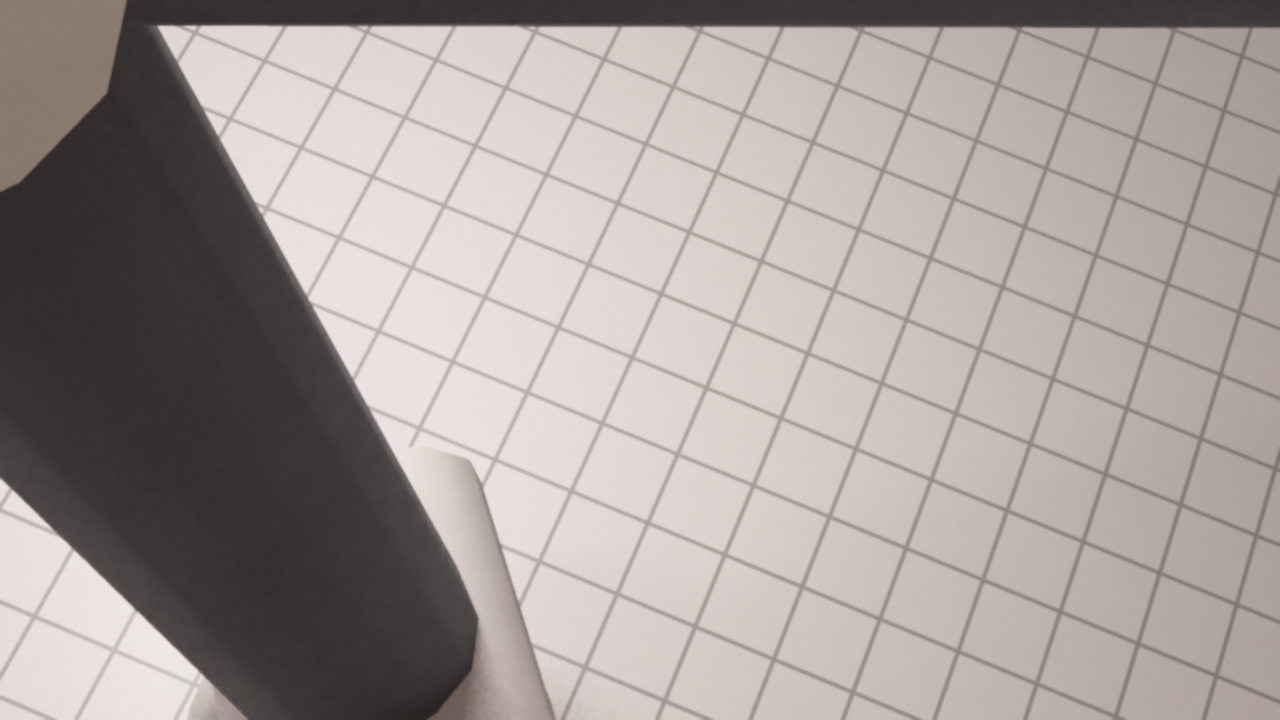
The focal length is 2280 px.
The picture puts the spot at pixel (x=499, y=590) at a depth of 75.4cm.
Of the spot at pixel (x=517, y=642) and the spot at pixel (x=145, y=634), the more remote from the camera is the spot at pixel (x=145, y=634).
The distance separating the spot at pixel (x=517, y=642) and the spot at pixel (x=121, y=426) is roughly 30.7cm.
